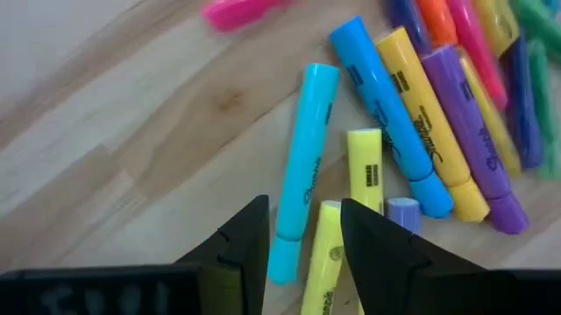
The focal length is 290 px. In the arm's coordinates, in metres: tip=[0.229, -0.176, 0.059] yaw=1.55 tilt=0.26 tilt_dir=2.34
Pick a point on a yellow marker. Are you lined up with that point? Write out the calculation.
Yellow marker: pixel (396, 51)
Going straight down, the gripper lands at: (288, 184)
Gap right in the picture ≈ 0.057 m
Gap up in the picture ≈ 0.068 m
Picture right, in the arm's axes = (cos(yaw), sin(yaw)) = (cos(1.55), sin(1.55)) = (0.021, 1.000)
Picture up, in the arm's axes = (-sin(yaw), cos(yaw)) = (-1.000, 0.021)
Move = gap right · picture right + gap up · picture up = 0.057 · (0.021, 1.000) + 0.068 · (-1.000, 0.021) = (-0.067, 0.058) m
New position = tip + move = (0.229, -0.176) + (-0.067, 0.058) = (0.162, -0.118) m
Length of the move = √((-0.067)² + 0.058²) = 0.089 m
Lined up (within 0.02 m)? 0.089 ≥ 0.02, so no
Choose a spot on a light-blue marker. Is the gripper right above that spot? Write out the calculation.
Light-blue marker: pixel (318, 92)
Going straight down, the gripper lands at: (288, 184)
Gap right in the picture ≈ 0.016 m
Gap up in the picture ≈ 0.047 m
Picture right, in the arm's axes = (cos(yaw), sin(yaw)) = (cos(1.55), sin(1.55)) = (0.021, 1.000)
Picture up, in the arm's axes = (-sin(yaw), cos(yaw)) = (-1.000, 0.021)
Move = gap right · picture right + gap up · picture up = 0.016 · (0.021, 1.000) + 0.047 · (-1.000, 0.021) = (-0.047, 0.017) m
New position = tip + move = (0.229, -0.176) + (-0.047, 0.017) = (0.182, -0.159) m
Length of the move = √((-0.047)² + 0.017²) = 0.050 m
Lined up (within 0.02 m)? 0.050 ≥ 0.02, so no
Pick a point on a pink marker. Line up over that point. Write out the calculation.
Pink marker: pixel (468, 29)
Going straight down, the gripper lands at: (288, 184)
Gap right in the picture ≈ 0.100 m
Gap up in the picture ≈ 0.081 m
Picture right, in the arm's axes = (cos(yaw), sin(yaw)) = (cos(1.55), sin(1.55)) = (0.021, 1.000)
Picture up, in the arm's axes = (-sin(yaw), cos(yaw)) = (-1.000, 0.021)
Move = gap right · picture right + gap up · picture up = 0.100 · (0.021, 1.000) + 0.081 · (-1.000, 0.021) = (-0.079, 0.102) m
New position = tip + move = (0.229, -0.176) + (-0.079, 0.102) = (0.150, -0.074) m
Length of the move = √((-0.079)² + 0.102²) = 0.129 m
Lined up to begin with (within 0.02 m)? 0.129 ≥ 0.02, so no
